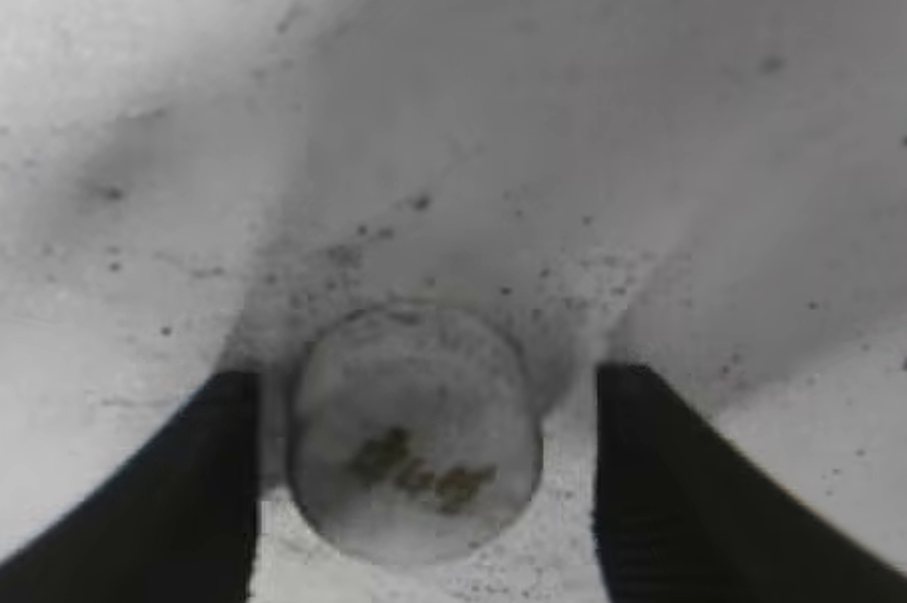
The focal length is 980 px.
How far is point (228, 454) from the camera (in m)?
0.105
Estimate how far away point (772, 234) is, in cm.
10.8
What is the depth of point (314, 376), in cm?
10.5
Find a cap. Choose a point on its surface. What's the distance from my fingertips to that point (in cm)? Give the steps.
Where the fingertips would meet: at (431, 446), depth ≈ 12.1 cm
Cap: at (412, 434), depth ≈ 10.4 cm
Forward = object depth - fingertip depth = 10.4 - 12.1 = -1.7 cm
Right of the fingertips ≈ -0.2 cm
Down from the fingertips ≈ -0.5 cm
Total distance = √(forward² + right² + down²) = √((-1.7)² + (-0.2)² + (-0.5)²) = 1.8 cm
